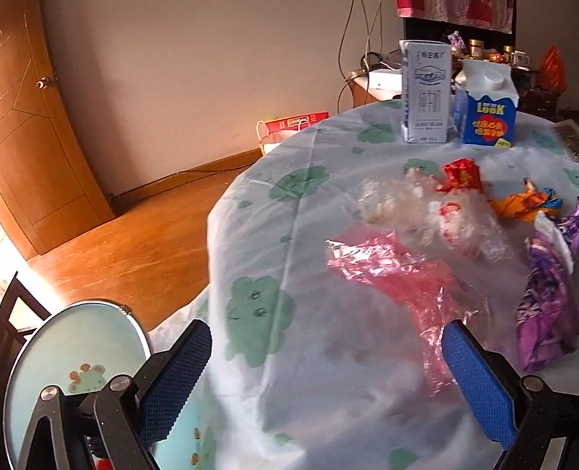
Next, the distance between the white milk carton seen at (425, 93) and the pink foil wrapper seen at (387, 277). Around 0.248 m.
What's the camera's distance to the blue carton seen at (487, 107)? Around 0.275 m.
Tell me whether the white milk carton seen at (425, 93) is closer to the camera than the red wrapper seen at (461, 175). Nope.
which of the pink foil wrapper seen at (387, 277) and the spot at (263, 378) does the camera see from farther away The pink foil wrapper seen at (387, 277).
